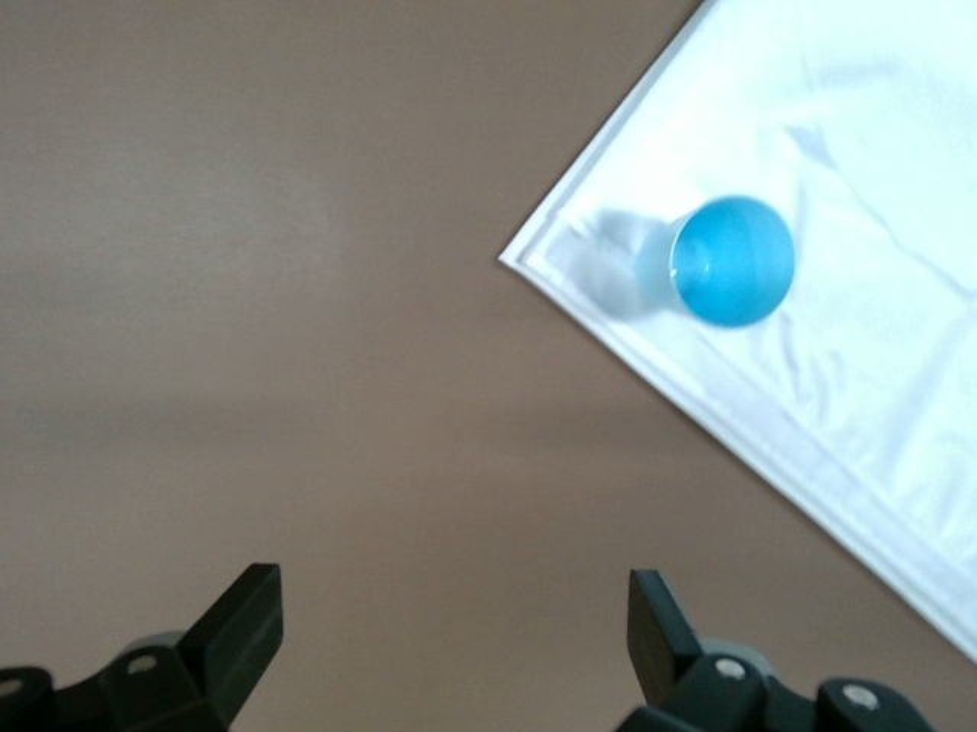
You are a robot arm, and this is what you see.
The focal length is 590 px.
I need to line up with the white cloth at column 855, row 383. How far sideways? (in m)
right 0.28 m
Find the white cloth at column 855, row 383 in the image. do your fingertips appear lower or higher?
lower
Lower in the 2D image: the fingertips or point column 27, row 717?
point column 27, row 717
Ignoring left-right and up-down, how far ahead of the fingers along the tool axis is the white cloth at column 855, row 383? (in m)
approx. 0.28 m
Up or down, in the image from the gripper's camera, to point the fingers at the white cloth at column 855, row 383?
up
